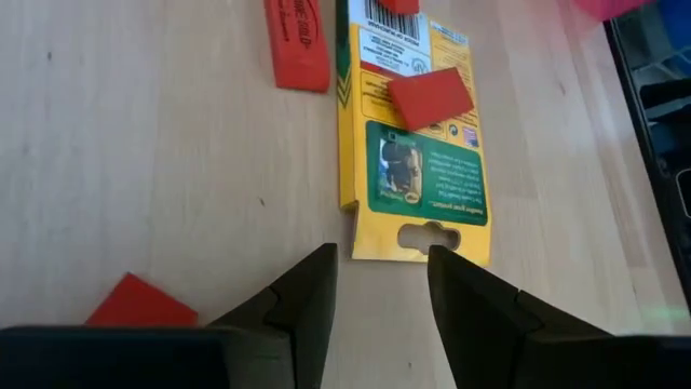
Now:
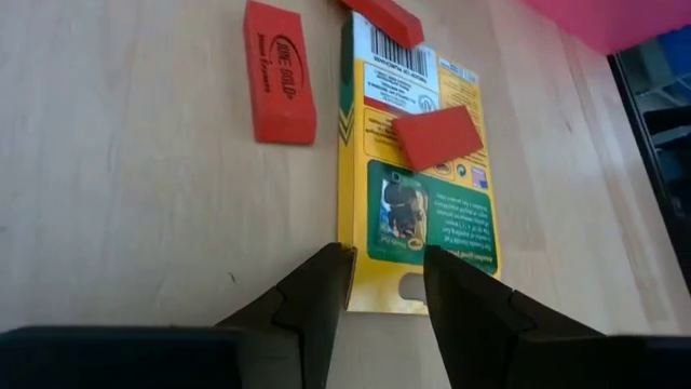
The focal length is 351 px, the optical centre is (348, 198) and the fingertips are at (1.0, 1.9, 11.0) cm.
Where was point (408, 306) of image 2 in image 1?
[406, 254]
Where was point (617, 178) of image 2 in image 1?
[607, 142]
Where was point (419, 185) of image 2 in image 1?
[414, 144]
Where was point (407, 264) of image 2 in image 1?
[405, 216]
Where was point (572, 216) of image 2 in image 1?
[562, 174]
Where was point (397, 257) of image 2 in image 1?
[396, 210]
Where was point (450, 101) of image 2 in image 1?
[442, 63]
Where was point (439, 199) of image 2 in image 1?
[433, 157]
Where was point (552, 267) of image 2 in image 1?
[540, 216]
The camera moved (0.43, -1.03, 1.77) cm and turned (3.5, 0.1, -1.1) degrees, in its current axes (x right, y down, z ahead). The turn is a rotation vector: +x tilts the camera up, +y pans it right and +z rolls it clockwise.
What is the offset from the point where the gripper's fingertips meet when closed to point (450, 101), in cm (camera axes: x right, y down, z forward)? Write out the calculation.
Same point in image 1: (442, 63)
Lens distortion: small
With the camera's turn undone = (442, 63) rotated by (-3.5, -0.1, 1.1) degrees = (442, 89)
Disparity in y = 89 - 101 = -12 px
Pixels from centre = 89 - 198 = -109 px
Depth = (focal length * move down - pixels from centre * move ahead) / disparity = (351 * (-1.03) - (-109) * 1.77) / (-12) = (-361.53 - (-192.93)) / (-12) = -168.6 / (-12) = 14.0 cm
Right of the camera = (x - centre x) * depth / focal length = (450 - 348) * 14.0 / 351 = 4.1 cm
Down from the camera = (y - centre y) * depth / focal length = (101 - 198) * 14.0 / 351 = -3.9 cm
Offset = (right, down, depth) - fingertips = (4.1, -3.9, 14.0) - (1.0, 1.9, 11.0) = (3.1, -5.8, 3.0) cm
Would closing now pinch that exact spot? no
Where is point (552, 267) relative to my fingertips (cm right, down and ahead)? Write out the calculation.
Same point in image 1: (540, 216)
Lens distortion: small
With the camera's turn undone = (540, 216) rotated by (-3.5, -0.1, 1.1) degrees = (540, 241)
Disparity in y = 241 - 267 = -26 px
Pixels from centre = 241 - 198 = 43 px
Depth = (focal length * move down - pixels from centre * move ahead) / disparity = (351 * (-1.03) - 43 * 1.77) / (-26) = (-361.53 - 76.11) / (-26) = -437.64 / (-26) = 16.8 cm
Right of the camera: about 9.9 cm
Down from the camera: about 3.4 cm
Offset = (right, down, depth) - fingertips = (9.9, 3.4, 16.8) - (1.0, 1.9, 11.0) = (8.9, 1.5, 5.8) cm
Would closing now pinch that exact spot? no
